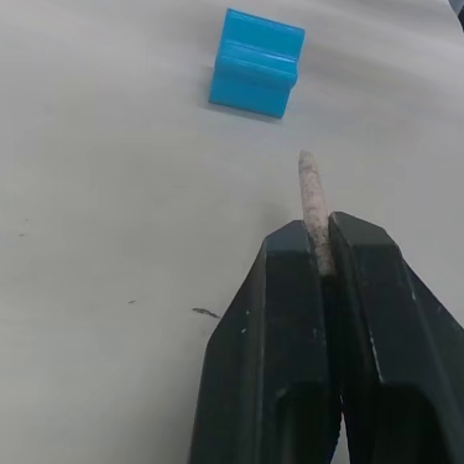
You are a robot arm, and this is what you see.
(1) the light blue block broader than 1 centimetre
A) No
B) Yes
Solution: B
(2) What's the depth of the light blue block in this frame?
A) 8.2 centimetres
B) 16.6 centimetres
Solution: B
